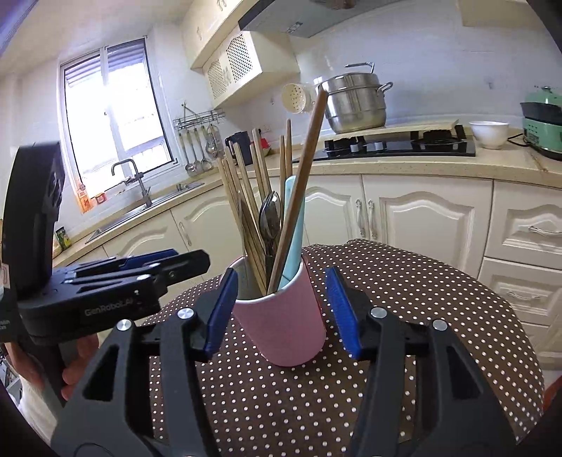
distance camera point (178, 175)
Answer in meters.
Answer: Approximately 1.575 meters
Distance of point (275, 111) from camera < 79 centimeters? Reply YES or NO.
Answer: NO
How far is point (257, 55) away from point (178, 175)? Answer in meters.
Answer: Approximately 1.082 meters
